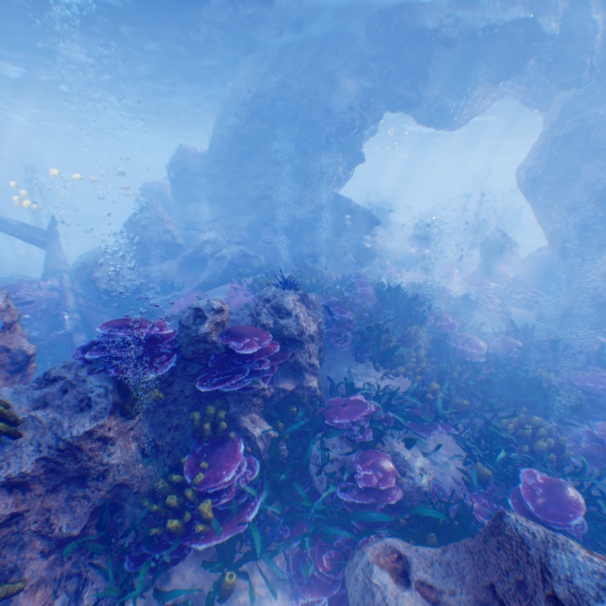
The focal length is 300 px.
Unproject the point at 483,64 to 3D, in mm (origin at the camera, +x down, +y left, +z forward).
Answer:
(-10972, -8311, 13961)

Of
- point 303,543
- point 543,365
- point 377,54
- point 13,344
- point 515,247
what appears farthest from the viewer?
point 515,247

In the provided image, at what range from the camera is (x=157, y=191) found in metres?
23.9

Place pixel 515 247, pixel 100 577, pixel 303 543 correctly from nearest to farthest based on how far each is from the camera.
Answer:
pixel 100 577, pixel 303 543, pixel 515 247

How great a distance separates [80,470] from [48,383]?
1.33m

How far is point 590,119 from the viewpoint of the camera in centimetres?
1378

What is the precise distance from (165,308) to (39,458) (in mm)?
11833

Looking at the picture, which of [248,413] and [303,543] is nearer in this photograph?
[303,543]

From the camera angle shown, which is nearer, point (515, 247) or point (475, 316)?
point (475, 316)

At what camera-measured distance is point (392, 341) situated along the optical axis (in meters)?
8.30

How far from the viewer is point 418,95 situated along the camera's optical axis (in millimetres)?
15141

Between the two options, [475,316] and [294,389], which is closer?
[294,389]

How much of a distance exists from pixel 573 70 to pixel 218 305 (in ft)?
58.7

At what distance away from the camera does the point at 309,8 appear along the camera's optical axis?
12.5 m

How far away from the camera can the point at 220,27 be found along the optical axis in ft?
46.3

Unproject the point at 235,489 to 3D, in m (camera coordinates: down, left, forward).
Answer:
(2.96, 1.08, 4.82)

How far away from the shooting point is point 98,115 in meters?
29.6

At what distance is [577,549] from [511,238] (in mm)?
21541

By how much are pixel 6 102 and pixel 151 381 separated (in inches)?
1444

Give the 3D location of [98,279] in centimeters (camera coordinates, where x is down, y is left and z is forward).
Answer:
(-96, 851, 1258)

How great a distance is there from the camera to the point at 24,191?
1786 cm

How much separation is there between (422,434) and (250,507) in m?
4.15

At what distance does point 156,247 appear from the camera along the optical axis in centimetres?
1673
